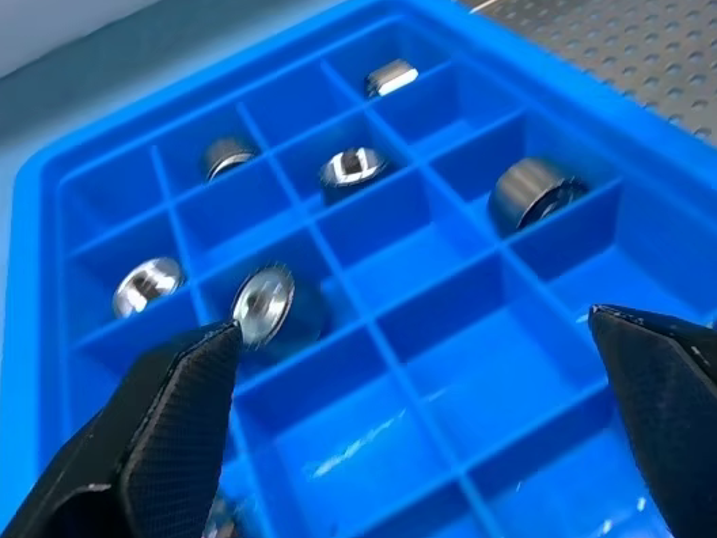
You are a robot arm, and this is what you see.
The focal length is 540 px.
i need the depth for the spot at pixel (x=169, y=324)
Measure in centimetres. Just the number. 21.7
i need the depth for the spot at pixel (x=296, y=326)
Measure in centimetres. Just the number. 20.1
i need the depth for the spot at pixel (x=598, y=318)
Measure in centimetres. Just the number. 10.3
